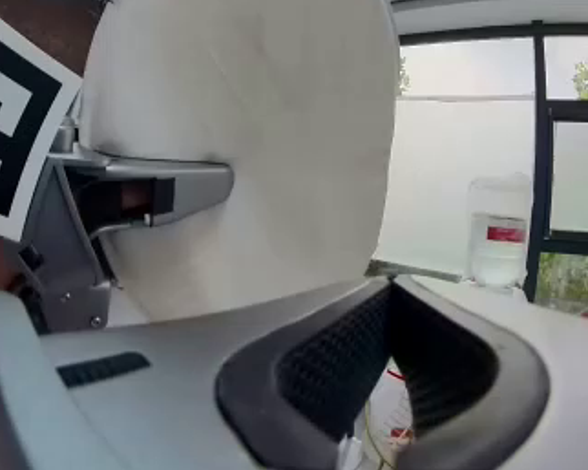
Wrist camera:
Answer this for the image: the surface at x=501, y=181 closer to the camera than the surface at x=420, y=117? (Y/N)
Y.
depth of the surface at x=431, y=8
That's 1.25 m.
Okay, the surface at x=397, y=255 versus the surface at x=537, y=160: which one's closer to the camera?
The surface at x=537, y=160 sits closer.
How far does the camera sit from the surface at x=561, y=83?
I'd say 0.97 m.
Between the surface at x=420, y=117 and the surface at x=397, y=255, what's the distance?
About 1.00 m apart.
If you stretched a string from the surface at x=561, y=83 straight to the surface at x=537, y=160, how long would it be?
Roughly 0.58 m.
